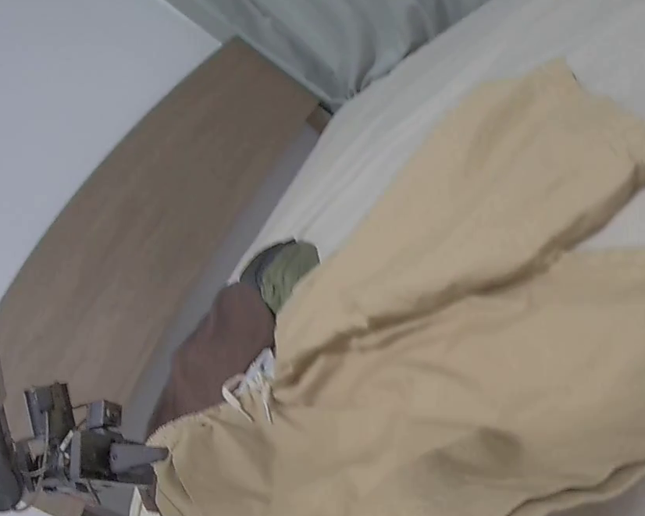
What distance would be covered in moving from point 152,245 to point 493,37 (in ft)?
3.07

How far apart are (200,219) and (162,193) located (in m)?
0.13

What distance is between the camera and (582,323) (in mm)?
169

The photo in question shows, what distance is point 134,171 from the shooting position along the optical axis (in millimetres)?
1156

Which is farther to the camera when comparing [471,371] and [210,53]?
[210,53]

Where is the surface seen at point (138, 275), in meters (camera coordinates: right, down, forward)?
(-0.481, 0.033, 1.070)

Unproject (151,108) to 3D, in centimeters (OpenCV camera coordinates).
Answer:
(-52.9, -45.5, 124.2)

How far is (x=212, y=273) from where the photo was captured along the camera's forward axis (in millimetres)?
1184

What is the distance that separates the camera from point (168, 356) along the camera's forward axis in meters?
1.04

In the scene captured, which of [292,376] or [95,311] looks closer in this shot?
[292,376]

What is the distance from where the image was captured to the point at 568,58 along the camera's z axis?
38.8cm

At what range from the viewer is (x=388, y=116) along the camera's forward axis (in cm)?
85.1

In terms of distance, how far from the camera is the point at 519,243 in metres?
0.23

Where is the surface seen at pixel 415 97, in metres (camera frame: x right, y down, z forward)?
(0.170, -0.327, 0.797)

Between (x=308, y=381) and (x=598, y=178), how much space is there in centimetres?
27.8

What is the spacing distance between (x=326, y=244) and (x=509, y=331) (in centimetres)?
45.0

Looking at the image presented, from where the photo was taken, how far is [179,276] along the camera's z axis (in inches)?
43.86

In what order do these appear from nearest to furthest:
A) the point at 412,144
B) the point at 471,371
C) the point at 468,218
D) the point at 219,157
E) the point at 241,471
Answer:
1. the point at 471,371
2. the point at 468,218
3. the point at 241,471
4. the point at 412,144
5. the point at 219,157

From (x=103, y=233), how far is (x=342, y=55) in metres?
0.92

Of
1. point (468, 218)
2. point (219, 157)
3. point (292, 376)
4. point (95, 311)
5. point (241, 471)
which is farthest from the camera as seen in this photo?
point (219, 157)

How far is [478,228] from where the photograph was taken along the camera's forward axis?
0.26 meters

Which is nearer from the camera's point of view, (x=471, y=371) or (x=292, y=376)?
(x=471, y=371)
